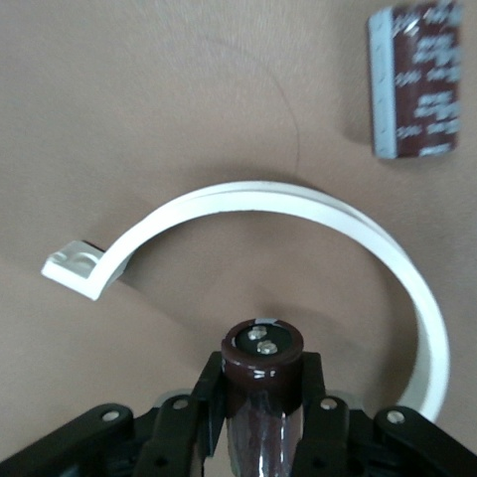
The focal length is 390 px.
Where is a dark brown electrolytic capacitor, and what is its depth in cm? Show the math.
Position in the image: (414, 39)
Opposite edges: (371, 80), (459, 78)
Size in the image = sqrt((459 - 371)^2 + (80 - 78)^2) = 88 px
Actual size: about 2.8 cm
Distance = focal length * actual size / size in the image = 390 * 2.8 / 88 = 12.4 cm
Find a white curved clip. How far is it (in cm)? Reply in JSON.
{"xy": [84, 268], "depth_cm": 16.2}
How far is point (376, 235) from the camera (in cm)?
14.4
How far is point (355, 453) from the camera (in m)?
0.107
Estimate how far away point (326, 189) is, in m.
0.163
